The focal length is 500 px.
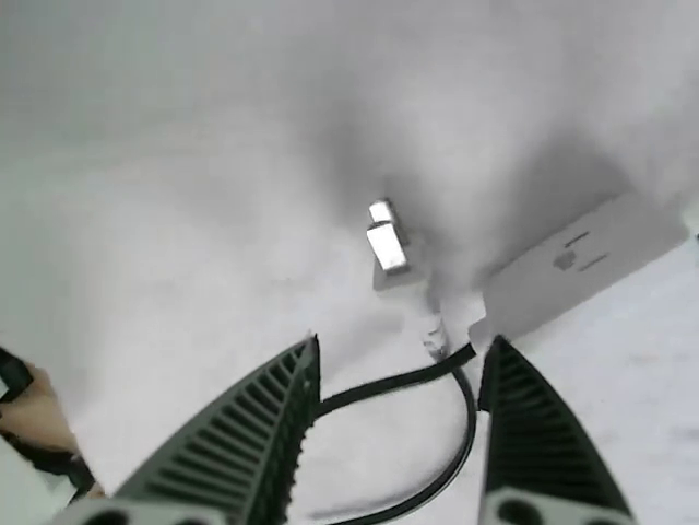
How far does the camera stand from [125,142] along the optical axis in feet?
0.451

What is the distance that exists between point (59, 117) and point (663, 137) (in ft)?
0.508

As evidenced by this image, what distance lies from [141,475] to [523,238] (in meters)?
0.107

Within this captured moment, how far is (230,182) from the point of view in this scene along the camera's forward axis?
0.138m

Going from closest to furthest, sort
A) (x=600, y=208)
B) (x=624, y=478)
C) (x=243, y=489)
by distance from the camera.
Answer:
(x=243, y=489) < (x=600, y=208) < (x=624, y=478)

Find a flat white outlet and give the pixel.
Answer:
(590, 257)

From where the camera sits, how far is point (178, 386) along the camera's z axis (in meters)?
0.179

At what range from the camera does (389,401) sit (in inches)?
6.64

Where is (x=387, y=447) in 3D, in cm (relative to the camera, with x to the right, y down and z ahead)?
(1.8, 6.9, 17.9)

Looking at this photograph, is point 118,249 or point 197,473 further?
point 118,249

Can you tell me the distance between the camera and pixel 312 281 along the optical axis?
0.493ft

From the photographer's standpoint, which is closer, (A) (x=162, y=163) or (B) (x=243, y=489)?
(B) (x=243, y=489)

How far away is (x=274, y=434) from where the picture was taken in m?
0.094

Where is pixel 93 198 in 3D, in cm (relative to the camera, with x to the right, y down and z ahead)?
(-7.2, -1.7, 14.8)

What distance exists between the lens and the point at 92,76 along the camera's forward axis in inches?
5.11

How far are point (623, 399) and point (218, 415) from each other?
0.414ft

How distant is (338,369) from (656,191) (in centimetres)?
10.4

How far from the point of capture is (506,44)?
11.4 centimetres
